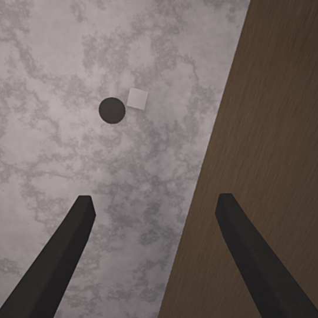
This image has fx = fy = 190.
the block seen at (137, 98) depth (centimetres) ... 32.8
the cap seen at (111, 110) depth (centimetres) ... 34.4
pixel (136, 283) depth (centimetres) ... 50.5
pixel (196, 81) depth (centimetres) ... 36.0
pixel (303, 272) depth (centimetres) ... 184.6
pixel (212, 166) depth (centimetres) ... 138.5
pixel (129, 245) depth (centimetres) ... 46.3
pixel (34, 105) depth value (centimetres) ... 34.2
